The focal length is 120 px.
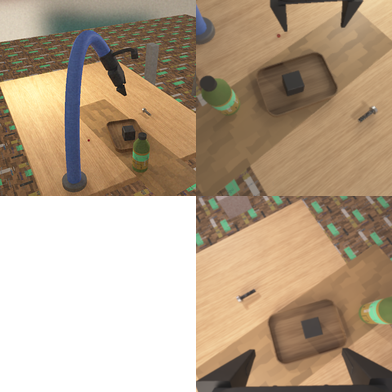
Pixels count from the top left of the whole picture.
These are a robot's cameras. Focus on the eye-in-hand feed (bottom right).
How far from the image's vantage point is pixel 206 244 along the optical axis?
145.3 cm

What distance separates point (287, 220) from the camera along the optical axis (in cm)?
44.8

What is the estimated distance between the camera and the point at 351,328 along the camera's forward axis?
348 mm

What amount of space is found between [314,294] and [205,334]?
0.356 m

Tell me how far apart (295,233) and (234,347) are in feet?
1.367

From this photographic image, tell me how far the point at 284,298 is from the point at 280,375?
0.224 metres

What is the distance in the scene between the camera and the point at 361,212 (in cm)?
146.8

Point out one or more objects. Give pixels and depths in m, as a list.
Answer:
- tray [293, 334]: 0.347 m
- bottle [391, 310]: 0.238 m
- block [311, 328]: 0.304 m
- bolt [245, 296]: 0.371 m

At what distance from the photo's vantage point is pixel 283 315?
36.3cm

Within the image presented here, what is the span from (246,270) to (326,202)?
159.5 cm

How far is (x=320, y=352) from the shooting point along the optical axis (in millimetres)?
329

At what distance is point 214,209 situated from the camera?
5.136ft

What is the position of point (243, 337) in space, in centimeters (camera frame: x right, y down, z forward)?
(-15.3, 13.2, 35.5)

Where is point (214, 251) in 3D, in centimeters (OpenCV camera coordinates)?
(-27.0, -14.1, 43.0)

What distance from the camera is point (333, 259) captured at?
1.327 feet
